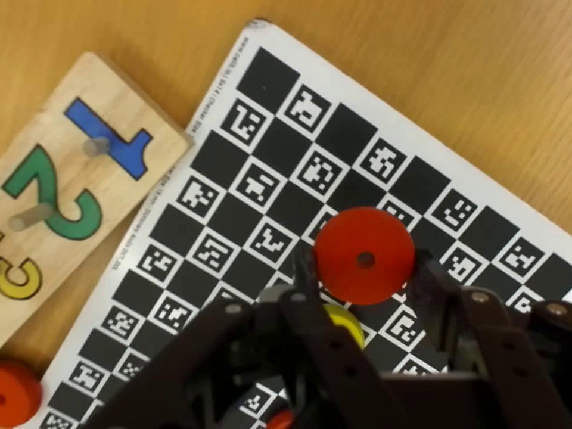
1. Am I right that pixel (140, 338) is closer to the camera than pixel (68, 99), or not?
No.
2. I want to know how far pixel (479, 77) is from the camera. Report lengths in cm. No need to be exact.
~19 cm.
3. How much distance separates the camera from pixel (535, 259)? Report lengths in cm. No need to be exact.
~20 cm.
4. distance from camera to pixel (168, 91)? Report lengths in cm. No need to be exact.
~19 cm.
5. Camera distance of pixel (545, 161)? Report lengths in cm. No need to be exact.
~20 cm.
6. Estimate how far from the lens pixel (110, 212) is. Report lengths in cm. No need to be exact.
~19 cm.
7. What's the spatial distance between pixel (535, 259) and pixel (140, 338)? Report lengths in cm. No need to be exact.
~20 cm.
